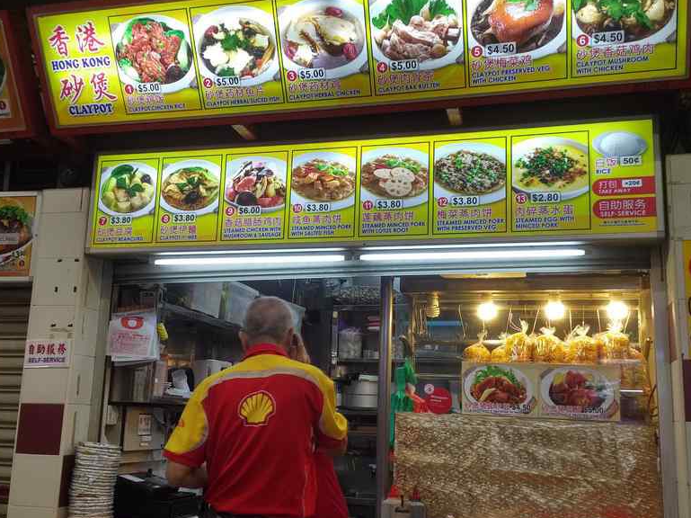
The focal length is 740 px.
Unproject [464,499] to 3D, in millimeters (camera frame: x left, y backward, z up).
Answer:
(-723, -4561, -1466)

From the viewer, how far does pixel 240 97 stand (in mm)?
4800

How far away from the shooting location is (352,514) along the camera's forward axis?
5.29m

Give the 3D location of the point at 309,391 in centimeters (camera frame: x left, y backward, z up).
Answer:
(16, -337, -60)

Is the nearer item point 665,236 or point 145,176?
point 665,236

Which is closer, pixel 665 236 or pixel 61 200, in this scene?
pixel 665 236

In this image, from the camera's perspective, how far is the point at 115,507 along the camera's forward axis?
16.5 feet

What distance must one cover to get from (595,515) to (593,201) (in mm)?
1805

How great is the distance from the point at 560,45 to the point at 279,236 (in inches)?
78.9

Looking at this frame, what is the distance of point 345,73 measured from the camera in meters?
4.58

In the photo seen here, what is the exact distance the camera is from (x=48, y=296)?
16.8 feet

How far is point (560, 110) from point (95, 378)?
11.9ft

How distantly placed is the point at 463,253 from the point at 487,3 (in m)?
1.46

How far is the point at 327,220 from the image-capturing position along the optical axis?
465 centimetres

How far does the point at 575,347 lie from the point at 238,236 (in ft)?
7.35

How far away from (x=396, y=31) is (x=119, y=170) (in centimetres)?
214

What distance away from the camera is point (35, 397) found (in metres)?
4.98

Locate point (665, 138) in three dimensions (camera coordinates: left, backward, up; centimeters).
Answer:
(-196, -458, 74)

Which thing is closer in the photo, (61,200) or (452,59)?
(452,59)

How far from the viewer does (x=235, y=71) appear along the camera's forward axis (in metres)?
4.76

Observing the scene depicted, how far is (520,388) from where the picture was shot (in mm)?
4648
